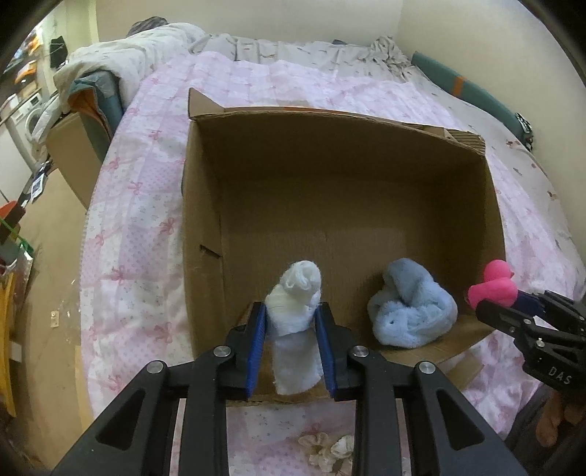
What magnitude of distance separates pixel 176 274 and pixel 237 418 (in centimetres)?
16.1

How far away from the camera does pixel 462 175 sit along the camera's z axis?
19.8 cm

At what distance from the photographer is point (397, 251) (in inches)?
9.27

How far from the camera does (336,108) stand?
42.9 cm

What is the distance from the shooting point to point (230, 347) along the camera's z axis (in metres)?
0.079

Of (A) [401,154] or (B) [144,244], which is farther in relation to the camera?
(B) [144,244]

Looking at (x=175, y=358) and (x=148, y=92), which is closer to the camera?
(x=175, y=358)

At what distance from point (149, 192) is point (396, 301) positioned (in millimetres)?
329

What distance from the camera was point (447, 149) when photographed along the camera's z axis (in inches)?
6.34

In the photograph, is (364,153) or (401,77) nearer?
(364,153)

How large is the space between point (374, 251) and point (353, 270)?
1.33 inches

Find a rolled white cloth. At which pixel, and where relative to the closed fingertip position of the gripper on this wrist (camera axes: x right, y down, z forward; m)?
[295,315], offset (0.003, -0.002, -0.021)

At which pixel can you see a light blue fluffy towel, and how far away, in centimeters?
(410, 311), 16.9 centimeters

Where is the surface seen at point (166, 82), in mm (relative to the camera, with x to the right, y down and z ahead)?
(-290, -390, 362)

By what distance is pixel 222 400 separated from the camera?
2.29 inches

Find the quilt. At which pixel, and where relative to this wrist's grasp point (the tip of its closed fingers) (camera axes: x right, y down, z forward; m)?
[128,256], offset (-0.190, -0.026, 0.085)

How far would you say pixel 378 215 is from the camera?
239mm

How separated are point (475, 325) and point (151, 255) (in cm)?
36.8

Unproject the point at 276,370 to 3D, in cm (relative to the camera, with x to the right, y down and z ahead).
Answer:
(-0.7, 6.6, 11.0)

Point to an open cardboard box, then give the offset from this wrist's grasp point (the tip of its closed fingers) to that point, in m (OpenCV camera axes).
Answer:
(329, 153), offset (0.035, -0.118, 0.053)

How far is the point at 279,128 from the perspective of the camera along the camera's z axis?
0.142 metres

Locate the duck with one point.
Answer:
(492, 289)
